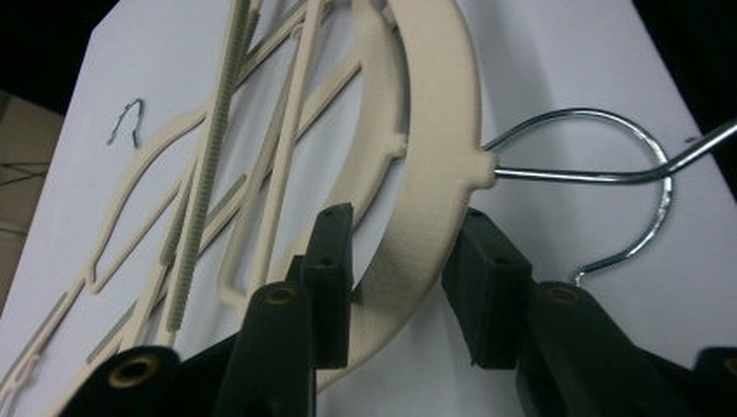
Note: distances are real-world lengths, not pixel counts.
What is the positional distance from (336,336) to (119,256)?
0.766 ft

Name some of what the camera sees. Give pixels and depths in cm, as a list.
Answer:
- ribbed grey bar (214, 148): 17.6 cm
- metal hook (609, 174): 10.1 cm

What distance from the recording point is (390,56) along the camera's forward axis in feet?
0.459

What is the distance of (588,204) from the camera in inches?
3.99

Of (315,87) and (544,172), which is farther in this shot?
(315,87)

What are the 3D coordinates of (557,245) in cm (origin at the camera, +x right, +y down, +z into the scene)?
(5.1, 1.0, 10.3)

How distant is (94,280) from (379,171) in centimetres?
24.0

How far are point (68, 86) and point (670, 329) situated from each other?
1.504m

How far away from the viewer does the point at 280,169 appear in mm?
159

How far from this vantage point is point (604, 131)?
0.105 meters

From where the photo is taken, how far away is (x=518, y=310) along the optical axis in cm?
6.9

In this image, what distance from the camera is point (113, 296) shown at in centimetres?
23.6

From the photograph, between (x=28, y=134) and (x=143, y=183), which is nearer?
(x=143, y=183)

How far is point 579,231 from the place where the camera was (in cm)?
10.0

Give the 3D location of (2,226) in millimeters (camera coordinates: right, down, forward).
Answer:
(-1243, 62, 1272)

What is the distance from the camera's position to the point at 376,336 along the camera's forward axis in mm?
87

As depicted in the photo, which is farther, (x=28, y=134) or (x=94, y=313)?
(x=28, y=134)

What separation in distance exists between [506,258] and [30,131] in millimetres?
1846
